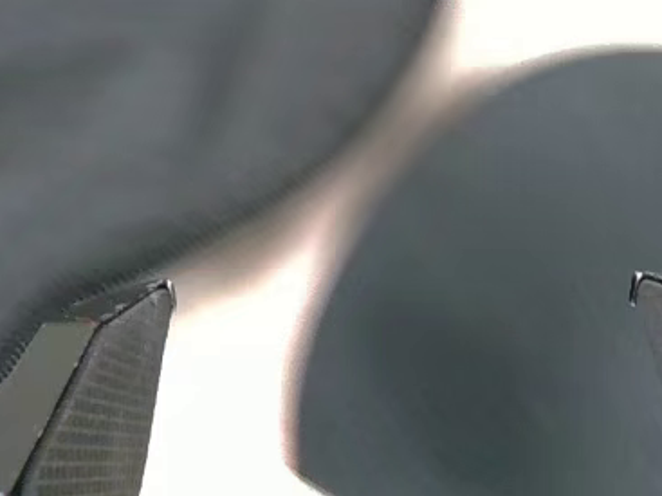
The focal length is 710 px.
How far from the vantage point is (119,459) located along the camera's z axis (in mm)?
83

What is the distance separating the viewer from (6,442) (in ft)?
0.209

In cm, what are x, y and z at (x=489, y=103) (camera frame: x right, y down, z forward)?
(4.4, -4.0, 19.7)

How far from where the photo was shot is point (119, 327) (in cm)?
8.3

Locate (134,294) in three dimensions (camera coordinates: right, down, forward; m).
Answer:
(-0.027, 0.006, 0.097)

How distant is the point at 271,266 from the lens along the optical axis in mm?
185

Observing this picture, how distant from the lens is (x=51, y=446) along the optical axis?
0.212 feet

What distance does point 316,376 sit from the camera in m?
0.171

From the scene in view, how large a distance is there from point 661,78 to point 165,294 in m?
0.162

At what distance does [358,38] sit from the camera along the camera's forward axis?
211mm

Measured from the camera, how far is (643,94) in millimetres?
199

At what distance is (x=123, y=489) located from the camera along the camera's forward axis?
8.4 cm

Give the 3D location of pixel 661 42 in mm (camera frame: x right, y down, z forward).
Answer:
(100, -62, 214)
